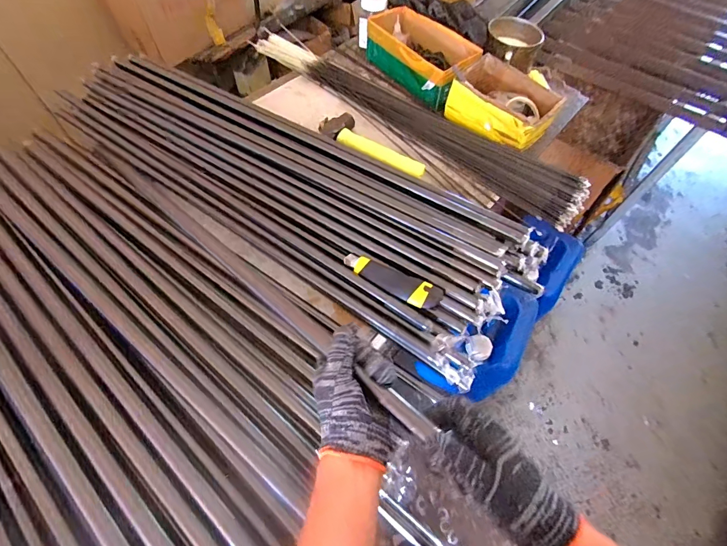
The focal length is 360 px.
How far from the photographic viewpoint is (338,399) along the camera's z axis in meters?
0.348

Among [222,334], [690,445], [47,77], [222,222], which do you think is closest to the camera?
[222,334]

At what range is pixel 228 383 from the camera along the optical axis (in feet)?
1.559

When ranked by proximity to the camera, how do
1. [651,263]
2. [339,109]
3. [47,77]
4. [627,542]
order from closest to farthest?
1. [339,109]
2. [627,542]
3. [47,77]
4. [651,263]

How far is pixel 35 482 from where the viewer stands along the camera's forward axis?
40.4 cm

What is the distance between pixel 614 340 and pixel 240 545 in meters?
1.622

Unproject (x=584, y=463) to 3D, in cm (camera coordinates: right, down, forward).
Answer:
(74.6, 64.2, 122.9)

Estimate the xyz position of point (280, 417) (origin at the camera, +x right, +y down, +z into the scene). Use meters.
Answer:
(-0.104, 0.182, 0.461)

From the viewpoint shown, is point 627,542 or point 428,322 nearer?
point 428,322

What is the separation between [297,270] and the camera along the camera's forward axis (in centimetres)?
57.9

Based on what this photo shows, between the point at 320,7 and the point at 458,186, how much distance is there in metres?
1.985

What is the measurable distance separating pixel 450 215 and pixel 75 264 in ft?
1.891

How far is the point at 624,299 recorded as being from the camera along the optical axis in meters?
1.567

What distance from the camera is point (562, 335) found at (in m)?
1.487

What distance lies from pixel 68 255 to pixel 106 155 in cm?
25.7

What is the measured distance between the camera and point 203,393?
17.91 inches

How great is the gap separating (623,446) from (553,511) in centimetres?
133.0

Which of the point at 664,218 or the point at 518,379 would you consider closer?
the point at 518,379

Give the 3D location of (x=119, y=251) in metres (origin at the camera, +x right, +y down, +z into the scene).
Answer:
(-0.377, -0.033, 0.565)

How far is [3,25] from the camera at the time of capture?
1332 millimetres

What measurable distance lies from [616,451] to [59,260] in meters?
1.640

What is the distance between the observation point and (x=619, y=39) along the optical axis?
1403 millimetres

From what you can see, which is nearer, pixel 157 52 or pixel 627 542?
pixel 627 542
